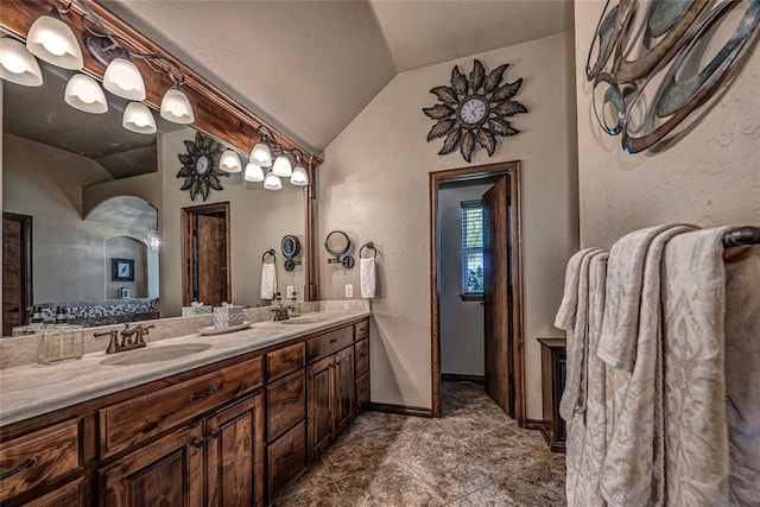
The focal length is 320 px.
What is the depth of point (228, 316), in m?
2.021
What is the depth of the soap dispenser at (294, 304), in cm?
270.9
